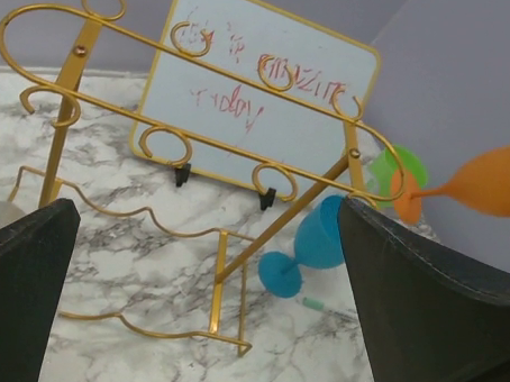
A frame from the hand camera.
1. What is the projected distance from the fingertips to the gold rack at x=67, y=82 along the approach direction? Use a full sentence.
In the pointing direction, the distance still to close between the jaws and the gold rack at x=67, y=82 is 0.138 m.
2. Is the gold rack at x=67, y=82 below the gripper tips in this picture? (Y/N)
N.
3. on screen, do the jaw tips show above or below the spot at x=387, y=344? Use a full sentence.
The jaw tips appear above the spot at x=387, y=344 in the photo.
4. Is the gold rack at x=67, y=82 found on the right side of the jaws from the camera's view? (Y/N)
N
